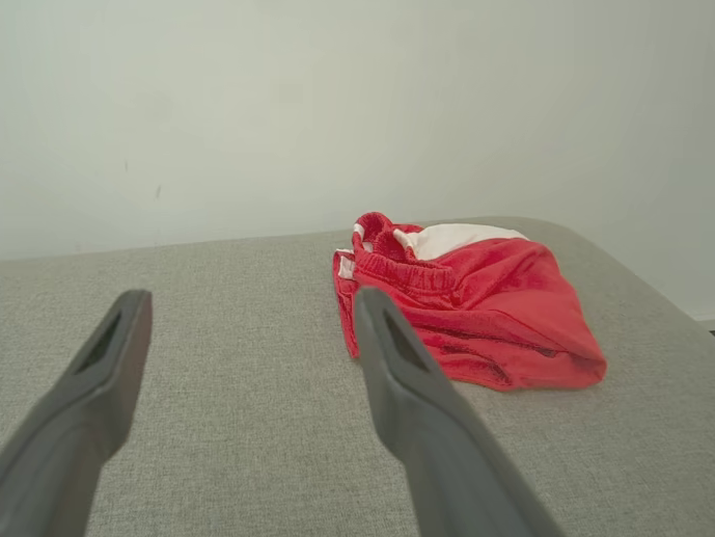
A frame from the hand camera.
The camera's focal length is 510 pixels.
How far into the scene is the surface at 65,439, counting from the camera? 6.7 cm
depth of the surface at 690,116 67.3 cm
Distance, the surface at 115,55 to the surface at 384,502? 49.5 cm
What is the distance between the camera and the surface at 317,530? 23.6 cm
